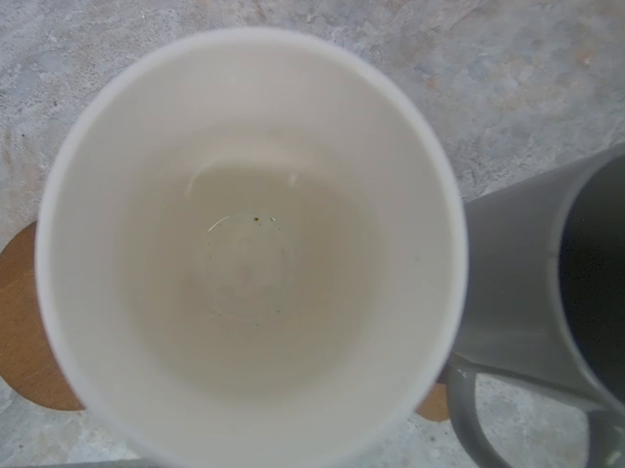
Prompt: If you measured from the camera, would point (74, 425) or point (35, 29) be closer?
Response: point (74, 425)

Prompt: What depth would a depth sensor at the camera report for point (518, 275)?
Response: 11.3 centimeters

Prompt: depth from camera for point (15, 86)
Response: 18.0 centimeters

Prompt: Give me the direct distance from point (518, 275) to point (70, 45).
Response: 26.9 centimeters

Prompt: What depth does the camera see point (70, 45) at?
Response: 19.3 centimeters

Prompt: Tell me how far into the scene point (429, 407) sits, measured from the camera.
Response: 21.3 centimeters

